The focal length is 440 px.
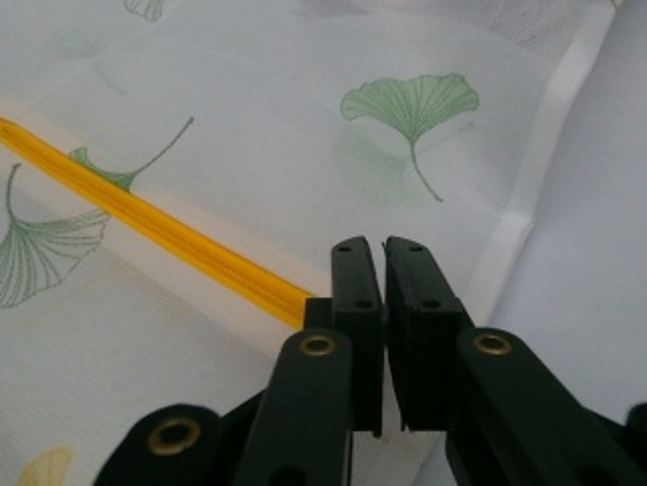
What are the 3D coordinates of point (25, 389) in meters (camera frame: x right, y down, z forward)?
(-0.082, 0.040, 0.123)

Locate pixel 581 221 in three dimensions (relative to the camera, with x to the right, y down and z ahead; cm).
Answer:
(9.8, -0.8, 16.2)

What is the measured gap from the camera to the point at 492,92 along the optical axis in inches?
7.25

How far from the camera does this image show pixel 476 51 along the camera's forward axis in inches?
7.63

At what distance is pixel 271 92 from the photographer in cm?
20.0

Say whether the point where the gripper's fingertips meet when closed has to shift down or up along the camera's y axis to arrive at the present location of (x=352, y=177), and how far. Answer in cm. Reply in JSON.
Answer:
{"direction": "up", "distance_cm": 3.2}

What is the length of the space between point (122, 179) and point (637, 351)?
19.6 cm

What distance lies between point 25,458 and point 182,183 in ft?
0.342

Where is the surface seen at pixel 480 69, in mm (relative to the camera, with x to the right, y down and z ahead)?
(68, -75, 188)

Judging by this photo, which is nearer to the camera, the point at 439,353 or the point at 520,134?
the point at 439,353

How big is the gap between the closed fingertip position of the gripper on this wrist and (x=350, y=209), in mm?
57

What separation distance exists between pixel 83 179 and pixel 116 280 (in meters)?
0.052

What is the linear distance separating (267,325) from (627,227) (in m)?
0.138

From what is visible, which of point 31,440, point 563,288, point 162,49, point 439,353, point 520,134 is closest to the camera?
point 439,353

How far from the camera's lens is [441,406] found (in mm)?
73

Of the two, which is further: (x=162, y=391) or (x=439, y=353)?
(x=162, y=391)

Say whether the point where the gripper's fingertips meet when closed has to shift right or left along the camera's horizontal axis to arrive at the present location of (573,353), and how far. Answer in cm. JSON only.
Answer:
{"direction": "right", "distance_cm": 6.6}

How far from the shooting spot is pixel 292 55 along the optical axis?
209 millimetres

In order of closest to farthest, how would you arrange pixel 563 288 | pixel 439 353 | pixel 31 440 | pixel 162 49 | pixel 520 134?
pixel 439 353
pixel 31 440
pixel 563 288
pixel 520 134
pixel 162 49

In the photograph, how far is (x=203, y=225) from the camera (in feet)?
0.544

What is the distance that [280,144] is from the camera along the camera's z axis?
184 millimetres

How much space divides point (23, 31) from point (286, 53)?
0.443 feet

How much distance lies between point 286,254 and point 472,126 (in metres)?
0.093

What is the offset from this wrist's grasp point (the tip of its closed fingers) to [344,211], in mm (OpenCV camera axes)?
(-5, -18, 54)

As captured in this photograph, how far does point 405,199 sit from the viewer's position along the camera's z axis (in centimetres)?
16.6

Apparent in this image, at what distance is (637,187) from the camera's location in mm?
172

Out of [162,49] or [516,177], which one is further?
[162,49]
